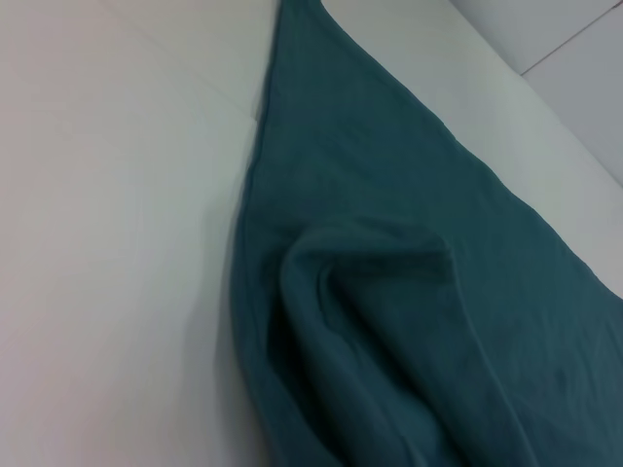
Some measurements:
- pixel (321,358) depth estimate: 24.3 centimetres.
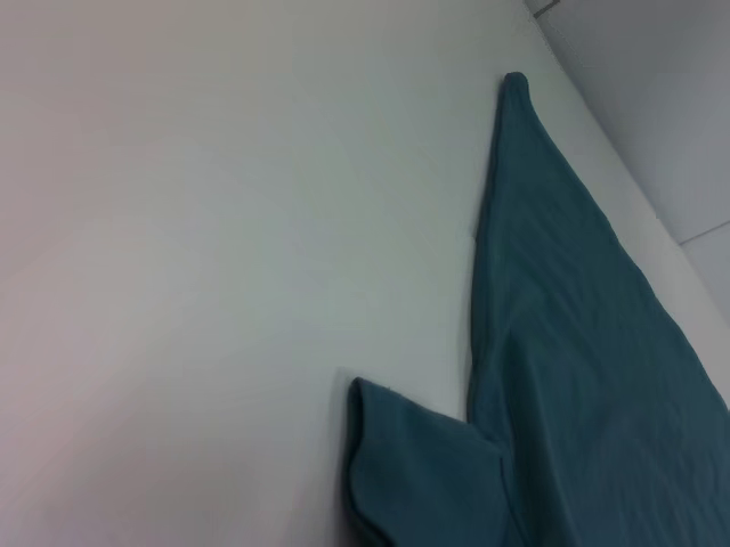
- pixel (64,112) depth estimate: 19.0 centimetres.
